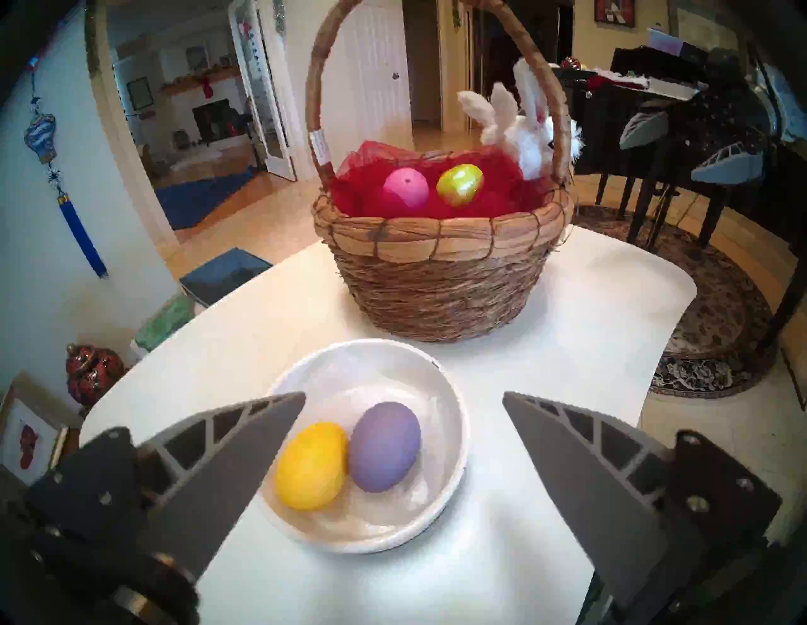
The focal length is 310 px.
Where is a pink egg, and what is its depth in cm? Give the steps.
Pixel: (406, 187)
Opposite edges: (383, 198), (427, 183)
Size in pixels = sqrt((427 - 383)^2 + (198 - 183)^2) = 46 px
Physical size ≈ 3.9 cm
Distance = focal length * physical size / size in pixels = 310 * 3.9 / 46 = 26.3 cm
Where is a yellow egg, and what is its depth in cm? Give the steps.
Pixel: (310, 464)
Opposite edges: (309, 511), (311, 424)
Size in pixels = sqrt((311 - 309)^2 + (511 - 424)^2) = 87 px
Physical size ≈ 5.0 cm
Distance = focal length * physical size / size in pixels = 310 * 5.0 / 87 = 17.8 cm
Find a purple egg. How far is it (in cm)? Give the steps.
Pixel: (386, 446)
Opposite edges: (356, 484), (409, 408)
Size in pixels = sqrt((409 - 356)^2 + (484 - 408)^2) = 93 px
Physical size ≈ 5.2 cm
Distance = focal length * physical size / size in pixels = 310 * 5.2 / 93 = 17.3 cm
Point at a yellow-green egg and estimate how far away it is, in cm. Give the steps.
Pixel: (460, 183)
Opposite edges: (445, 200), (476, 166)
Size in pixels = sqrt((476 - 445)^2 + (200 - 166)^2) = 46 px
Physical size ≈ 4.1 cm
Distance = focal length * physical size / size in pixels = 310 * 4.1 / 46 = 27.6 cm
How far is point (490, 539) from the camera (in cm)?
17.1
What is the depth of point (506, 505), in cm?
18.6
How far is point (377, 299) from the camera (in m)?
0.271
